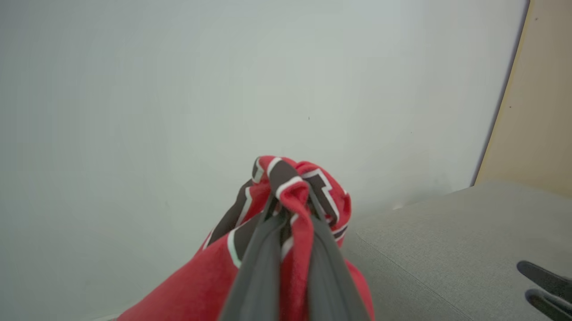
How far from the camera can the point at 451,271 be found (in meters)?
0.429

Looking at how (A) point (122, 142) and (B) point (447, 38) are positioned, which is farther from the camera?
(B) point (447, 38)

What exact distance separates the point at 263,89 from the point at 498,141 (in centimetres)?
142.0

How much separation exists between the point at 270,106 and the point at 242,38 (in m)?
0.178

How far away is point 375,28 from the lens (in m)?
0.687

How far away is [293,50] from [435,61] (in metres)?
0.666

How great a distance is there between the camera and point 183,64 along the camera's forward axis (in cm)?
47.6

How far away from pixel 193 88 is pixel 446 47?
3.315 ft

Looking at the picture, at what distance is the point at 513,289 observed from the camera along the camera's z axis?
0.376 meters

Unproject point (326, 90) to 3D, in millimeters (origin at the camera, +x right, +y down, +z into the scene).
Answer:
(122, -253, 679)

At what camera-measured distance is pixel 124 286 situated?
0.547m

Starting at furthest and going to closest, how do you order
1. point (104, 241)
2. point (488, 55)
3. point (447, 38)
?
point (488, 55) > point (447, 38) > point (104, 241)

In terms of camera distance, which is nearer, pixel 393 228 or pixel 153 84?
pixel 153 84

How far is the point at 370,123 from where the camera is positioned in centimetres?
81.3

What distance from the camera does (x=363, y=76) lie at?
0.728 meters

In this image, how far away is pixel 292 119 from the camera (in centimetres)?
64.9

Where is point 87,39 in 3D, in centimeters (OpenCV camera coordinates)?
(-37.9, -25.0, 38.5)

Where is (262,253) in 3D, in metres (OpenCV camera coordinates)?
(-0.008, 0.025, 0.066)

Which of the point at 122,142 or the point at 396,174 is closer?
the point at 122,142

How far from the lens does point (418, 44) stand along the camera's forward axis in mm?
799

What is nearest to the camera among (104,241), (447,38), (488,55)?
(104,241)

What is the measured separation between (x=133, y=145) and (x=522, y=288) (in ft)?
2.727

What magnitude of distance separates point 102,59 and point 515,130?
5.754ft
